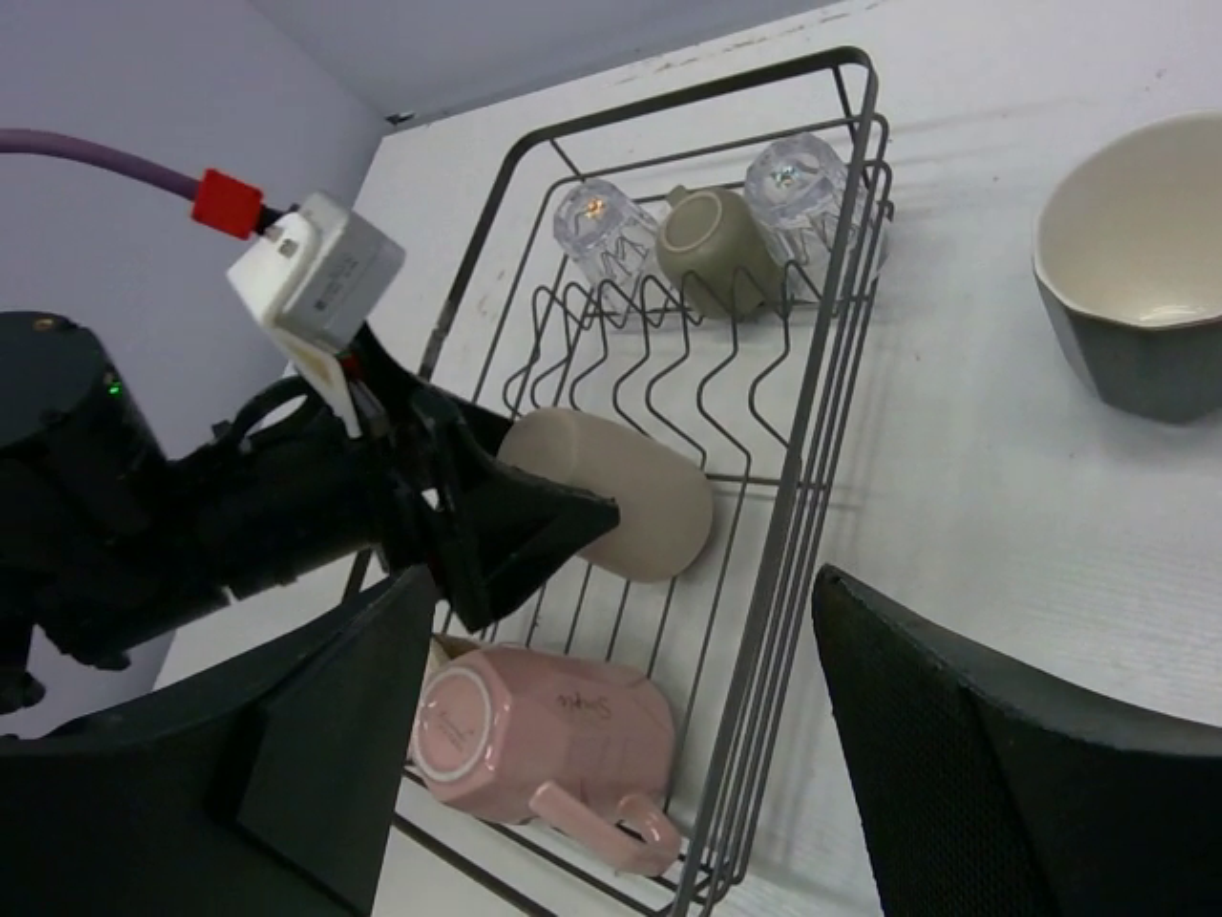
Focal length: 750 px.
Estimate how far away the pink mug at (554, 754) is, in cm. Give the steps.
Physical span ≈ 6.9 cm
Opposite edges: (540, 817), (576, 659)
Span in the image = sqrt((576 - 540)^2 + (817 - 659)^2) = 162 px
Distance = focal length * physical span / span in the image = 750 * 6.9 / 162 = 31.9 cm
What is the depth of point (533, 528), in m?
0.30
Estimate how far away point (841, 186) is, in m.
0.36
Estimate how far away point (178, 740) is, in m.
0.07
